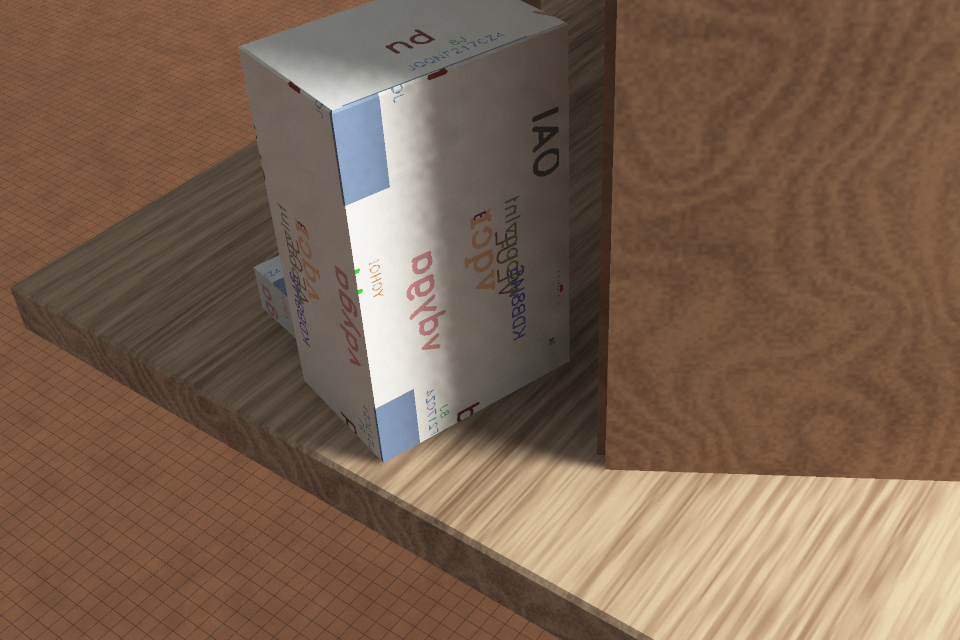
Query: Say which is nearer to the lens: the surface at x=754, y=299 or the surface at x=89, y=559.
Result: Pretty sure it's the surface at x=754, y=299.
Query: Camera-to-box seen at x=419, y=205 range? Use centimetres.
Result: 40.7 cm from the camera.
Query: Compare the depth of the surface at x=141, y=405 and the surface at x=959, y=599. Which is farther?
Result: The surface at x=141, y=405 is farther.
